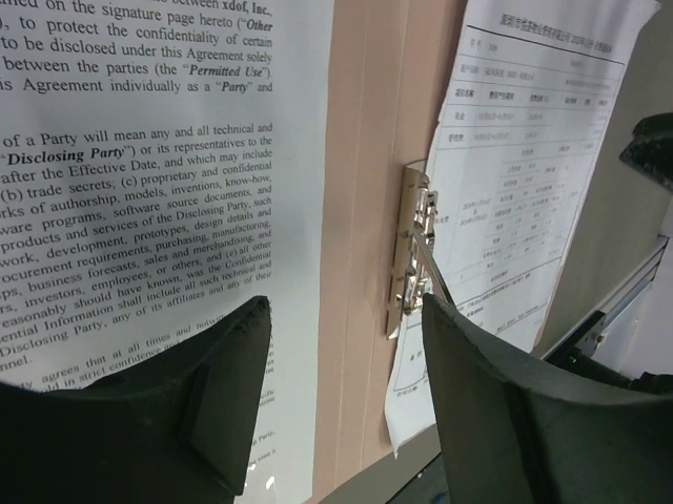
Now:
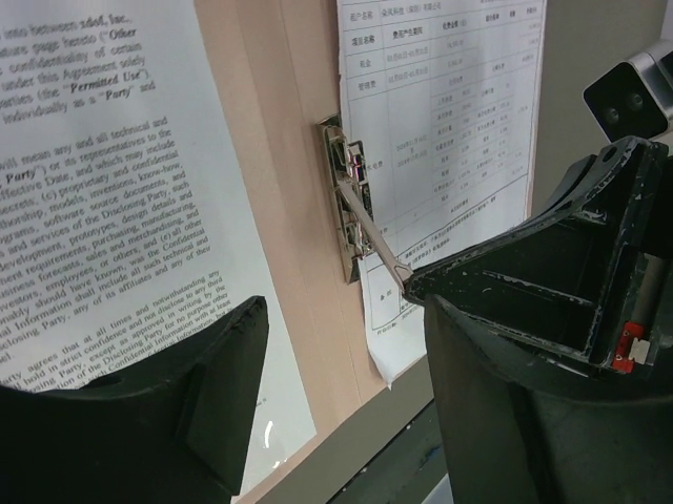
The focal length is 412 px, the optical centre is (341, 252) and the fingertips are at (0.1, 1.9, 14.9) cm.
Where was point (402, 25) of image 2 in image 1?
[498, 87]
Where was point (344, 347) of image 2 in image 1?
[364, 406]
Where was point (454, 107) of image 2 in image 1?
[519, 178]
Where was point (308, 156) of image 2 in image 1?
[387, 196]
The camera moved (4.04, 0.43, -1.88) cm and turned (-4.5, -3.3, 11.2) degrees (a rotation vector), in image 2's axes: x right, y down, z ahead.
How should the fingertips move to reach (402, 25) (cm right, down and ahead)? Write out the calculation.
In image 1: (498, 87)
Lens distortion: small
With the camera's turn undone = (498, 87) rotated by (4.5, 3.3, -11.2) degrees = (492, 12)
Shift in x = 492 - 402 = 90 px
Pixels from centre = 492 - 341 = 151 px
Depth = (focal length * move right - pixels from centre * move ahead) / shift = (412 * 4.04 - 151 * (-1.88)) / 90 = (1664.48 - (-283.88)) / 90 = 1948.36 / 90 = 21.6 cm
Right of the camera = (x - centre x) * depth / focal length = (402 - 341) * 21.6 / 412 = 3.2 cm
Down from the camera = (y - centre y) * depth / focal length = (25 - 252) * 21.6 / 412 = -11.9 cm
Offset = (right, down, depth) - fingertips = (3.2, -11.9, 21.6) - (0.1, 1.9, 14.9) = (3.1, -13.8, 6.7) cm
Between the fingers? no
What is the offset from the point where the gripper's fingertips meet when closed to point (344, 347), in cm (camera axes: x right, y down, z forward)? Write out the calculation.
In image 1: (364, 406)
Lens distortion: small
With the camera's turn undone = (364, 406) rotated by (4.5, 3.3, -11.2) degrees = (413, 362)
Shift in x = 413 - 344 = 69 px
Pixels from centre = 413 - 341 = 72 px
Depth = (focal length * move right - pixels from centre * move ahead) / shift = (412 * 4.04 - 72 * (-1.88)) / 69 = (1664.48 - (-135.36)) / 69 = 1799.84 / 69 = 26.1 cm
Right of the camera = (x - centre x) * depth / focal length = (344 - 341) * 26.1 / 412 = 0.2 cm
Down from the camera = (y - centre y) * depth / focal length = (347 - 252) * 26.1 / 412 = 6.0 cm
Offset = (right, down, depth) - fingertips = (0.2, 6.0, 26.1) - (0.1, 1.9, 14.9) = (0.1, 4.1, 11.2) cm
Between the fingers? no
